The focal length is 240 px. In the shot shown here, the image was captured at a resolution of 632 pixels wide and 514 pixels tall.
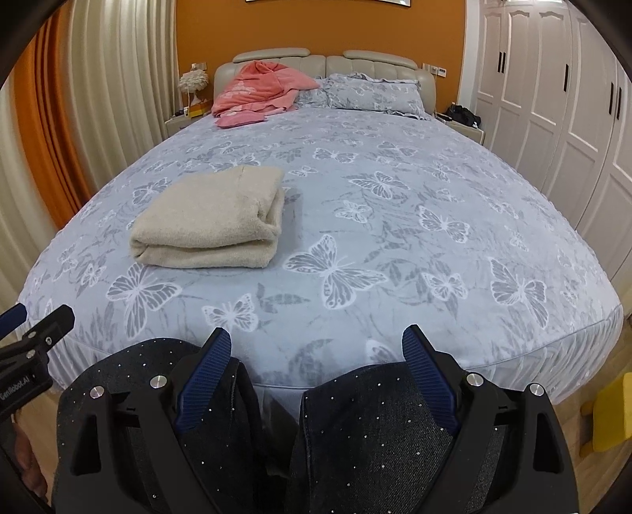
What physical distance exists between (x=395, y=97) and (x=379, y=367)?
1648 millimetres

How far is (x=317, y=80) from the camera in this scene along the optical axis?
1.337m

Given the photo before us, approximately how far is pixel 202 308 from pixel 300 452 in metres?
0.199

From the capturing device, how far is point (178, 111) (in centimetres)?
167.1

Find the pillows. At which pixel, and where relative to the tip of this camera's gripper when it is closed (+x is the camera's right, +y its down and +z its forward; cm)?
(371, 93), offset (34.6, -113.3, 112.0)

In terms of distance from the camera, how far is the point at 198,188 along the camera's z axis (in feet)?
1.186

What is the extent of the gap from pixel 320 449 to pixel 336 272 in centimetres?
21.9

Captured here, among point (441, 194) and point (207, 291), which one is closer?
point (207, 291)

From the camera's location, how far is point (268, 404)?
0.690ft

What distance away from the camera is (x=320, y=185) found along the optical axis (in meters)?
0.494

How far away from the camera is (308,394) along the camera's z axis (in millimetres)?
187

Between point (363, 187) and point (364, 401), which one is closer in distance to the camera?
point (364, 401)

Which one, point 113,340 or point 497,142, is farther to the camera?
point 497,142

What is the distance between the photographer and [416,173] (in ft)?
1.874

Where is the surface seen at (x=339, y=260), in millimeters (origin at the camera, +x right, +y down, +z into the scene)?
(31, -7, 336)

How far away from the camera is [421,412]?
0.501 feet

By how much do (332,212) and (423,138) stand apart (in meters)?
0.770

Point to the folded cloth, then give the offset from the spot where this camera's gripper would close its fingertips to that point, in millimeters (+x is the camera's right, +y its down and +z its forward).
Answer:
(213, 222), offset (-137, -94, 169)

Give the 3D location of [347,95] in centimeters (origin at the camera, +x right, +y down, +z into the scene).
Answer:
(18.7, -106.5, 125.0)
